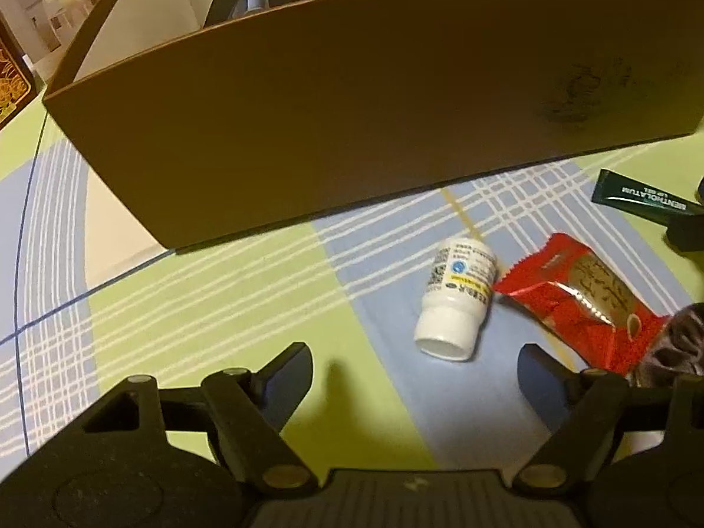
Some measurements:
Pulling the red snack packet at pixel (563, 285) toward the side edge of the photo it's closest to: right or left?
right
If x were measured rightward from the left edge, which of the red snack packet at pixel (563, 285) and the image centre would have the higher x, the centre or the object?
the object
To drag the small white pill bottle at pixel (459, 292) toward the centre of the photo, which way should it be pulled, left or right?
left
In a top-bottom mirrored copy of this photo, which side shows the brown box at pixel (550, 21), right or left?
right
